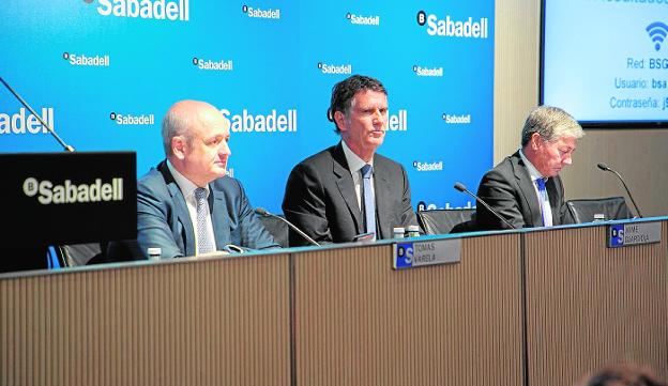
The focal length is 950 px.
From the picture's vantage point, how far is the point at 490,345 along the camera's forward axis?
277 cm

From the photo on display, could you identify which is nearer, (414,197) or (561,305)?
(561,305)

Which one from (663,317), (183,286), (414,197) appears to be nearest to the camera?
(183,286)

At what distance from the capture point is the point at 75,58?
4.39 metres

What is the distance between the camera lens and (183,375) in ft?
7.22

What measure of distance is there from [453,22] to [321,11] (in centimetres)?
96

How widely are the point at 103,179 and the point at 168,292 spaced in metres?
0.30

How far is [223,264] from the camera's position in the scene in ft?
7.43

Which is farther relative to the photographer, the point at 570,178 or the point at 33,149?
the point at 570,178

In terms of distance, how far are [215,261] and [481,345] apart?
2.98 feet

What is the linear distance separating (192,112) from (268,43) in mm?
1633

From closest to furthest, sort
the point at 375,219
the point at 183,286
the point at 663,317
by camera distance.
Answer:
1. the point at 183,286
2. the point at 663,317
3. the point at 375,219

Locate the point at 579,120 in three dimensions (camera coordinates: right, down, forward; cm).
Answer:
(162, -48, 627)

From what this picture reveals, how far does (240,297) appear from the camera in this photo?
2.30 m

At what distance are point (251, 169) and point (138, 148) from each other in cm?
66

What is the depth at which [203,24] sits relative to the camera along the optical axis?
4770mm

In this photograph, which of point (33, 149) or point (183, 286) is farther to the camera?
point (33, 149)

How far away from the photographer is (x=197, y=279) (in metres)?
2.22

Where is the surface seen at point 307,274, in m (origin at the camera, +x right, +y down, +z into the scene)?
(-0.07, 0.21, 2.41)

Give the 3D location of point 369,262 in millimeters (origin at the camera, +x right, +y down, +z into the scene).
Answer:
(95, 184, 2516)

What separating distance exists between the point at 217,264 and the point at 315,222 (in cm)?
160

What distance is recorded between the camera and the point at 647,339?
3.14 metres

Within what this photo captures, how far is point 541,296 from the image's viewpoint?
288 cm
